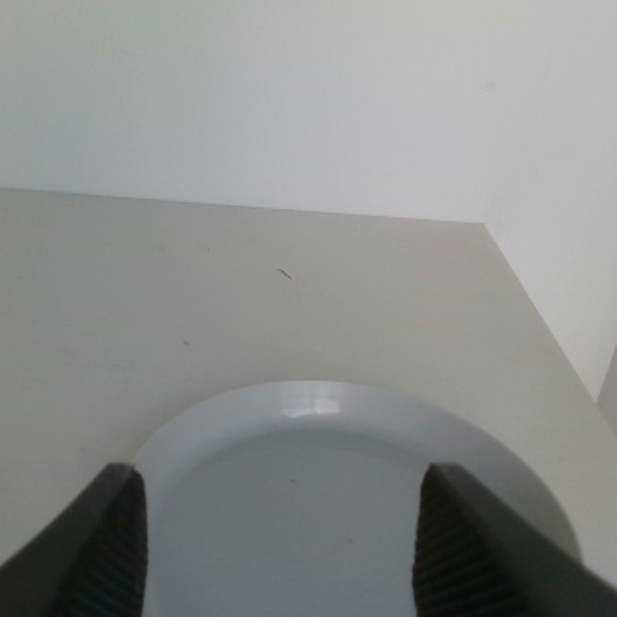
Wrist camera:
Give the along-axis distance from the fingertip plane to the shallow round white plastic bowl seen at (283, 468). 211 millimetres.
